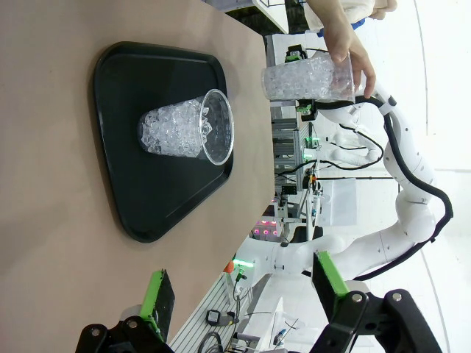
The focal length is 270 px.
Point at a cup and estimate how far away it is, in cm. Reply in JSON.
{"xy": [193, 128], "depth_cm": 29.1}
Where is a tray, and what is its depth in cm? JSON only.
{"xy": [140, 77], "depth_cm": 32.8}
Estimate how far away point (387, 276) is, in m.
2.574
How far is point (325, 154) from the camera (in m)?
2.359
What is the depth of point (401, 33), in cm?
290.6
